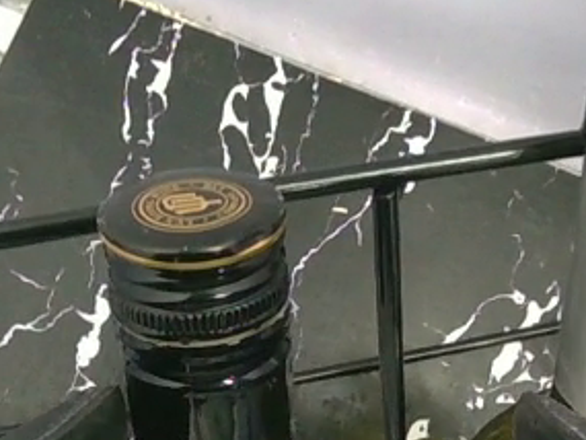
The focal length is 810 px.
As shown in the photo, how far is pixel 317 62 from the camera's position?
37.0 cm

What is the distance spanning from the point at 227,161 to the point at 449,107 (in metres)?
0.101

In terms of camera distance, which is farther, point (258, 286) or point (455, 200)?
point (455, 200)

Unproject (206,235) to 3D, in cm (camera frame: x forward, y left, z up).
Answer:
(12.6, 1.3, -0.3)

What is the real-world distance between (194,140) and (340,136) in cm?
6.3

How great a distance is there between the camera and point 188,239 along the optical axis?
0.125m

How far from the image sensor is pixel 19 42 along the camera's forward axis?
0.364 metres

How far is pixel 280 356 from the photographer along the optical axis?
14.1 centimetres

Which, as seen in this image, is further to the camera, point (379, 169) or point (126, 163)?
point (126, 163)

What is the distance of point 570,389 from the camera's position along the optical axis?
15.6cm

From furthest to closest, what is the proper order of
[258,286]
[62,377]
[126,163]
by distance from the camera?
[126,163] → [62,377] → [258,286]

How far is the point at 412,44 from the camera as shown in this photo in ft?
1.121

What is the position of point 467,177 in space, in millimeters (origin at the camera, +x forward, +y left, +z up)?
(357, -77, 18)

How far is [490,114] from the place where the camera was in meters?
0.360

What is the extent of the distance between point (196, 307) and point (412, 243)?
9.07 inches

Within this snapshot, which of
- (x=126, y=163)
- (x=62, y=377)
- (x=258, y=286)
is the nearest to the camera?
(x=258, y=286)

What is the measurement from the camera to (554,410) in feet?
0.416

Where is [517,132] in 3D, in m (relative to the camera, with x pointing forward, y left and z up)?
(0.361, -0.100, 0.038)

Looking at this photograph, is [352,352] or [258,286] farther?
[352,352]

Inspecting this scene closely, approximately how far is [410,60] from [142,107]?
0.117m

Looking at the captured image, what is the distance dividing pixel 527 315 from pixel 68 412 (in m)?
0.253

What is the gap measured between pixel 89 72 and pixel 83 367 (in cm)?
12.8

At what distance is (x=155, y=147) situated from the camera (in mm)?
354
